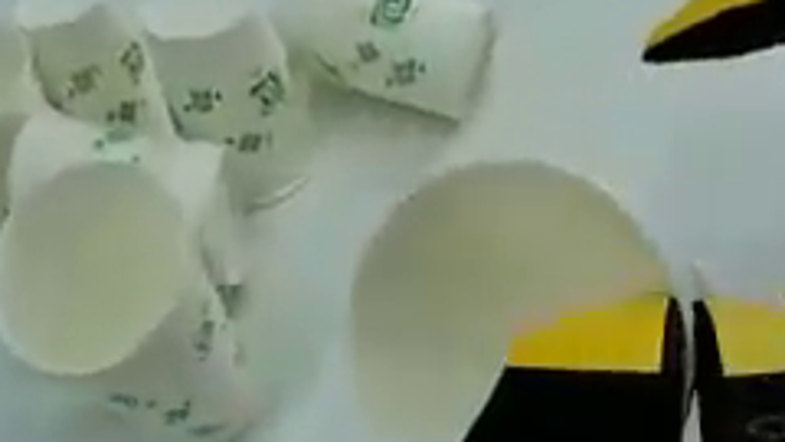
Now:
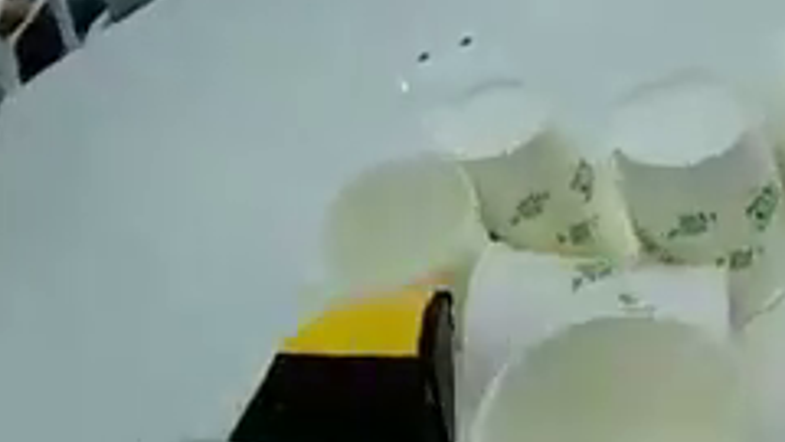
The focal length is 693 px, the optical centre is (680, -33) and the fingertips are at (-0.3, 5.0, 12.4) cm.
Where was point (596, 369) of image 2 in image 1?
[75, 209]
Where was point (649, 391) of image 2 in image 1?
[123, 235]
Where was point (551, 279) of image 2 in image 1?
[79, 141]
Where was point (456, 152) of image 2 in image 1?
[21, 21]
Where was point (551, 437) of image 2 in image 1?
[42, 267]
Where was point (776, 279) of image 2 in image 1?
[293, 171]
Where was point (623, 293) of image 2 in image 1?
[134, 155]
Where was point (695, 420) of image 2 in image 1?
[145, 260]
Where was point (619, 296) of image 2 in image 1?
[130, 157]
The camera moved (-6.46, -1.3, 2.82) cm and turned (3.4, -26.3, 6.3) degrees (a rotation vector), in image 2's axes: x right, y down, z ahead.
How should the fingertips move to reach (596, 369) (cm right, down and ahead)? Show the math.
Same point in image 1: (75, 209)
Lens distortion: too large to triangulate
Depth: about 16.5 cm
Right of the camera: about -2.3 cm
Down from the camera: about 10.9 cm
Offset = (right, down, depth) - fingertips = (-2.3, 10.9, 16.5) - (-0.3, 5.0, 12.4) = (-2.0, 5.9, 4.1) cm
Between the fingers? no
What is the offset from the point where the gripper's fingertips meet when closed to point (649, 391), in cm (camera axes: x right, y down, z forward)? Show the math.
Same point in image 1: (123, 235)
Lens distortion: too large to triangulate
Depth: about 16.1 cm
Right of the camera: about -0.8 cm
Down from the camera: about 11.4 cm
Offset = (right, down, depth) - fingertips = (-0.8, 11.4, 16.1) - (-0.3, 5.0, 12.4) = (-0.5, 6.4, 3.7) cm
Between the fingers? no
